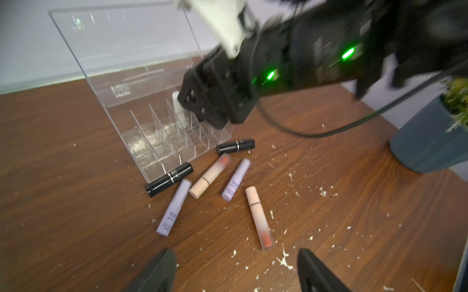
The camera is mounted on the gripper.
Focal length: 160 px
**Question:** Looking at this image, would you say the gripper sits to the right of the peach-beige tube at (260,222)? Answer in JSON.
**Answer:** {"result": false}

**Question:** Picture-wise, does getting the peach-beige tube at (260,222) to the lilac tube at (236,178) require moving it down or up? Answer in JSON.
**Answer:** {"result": "up"}

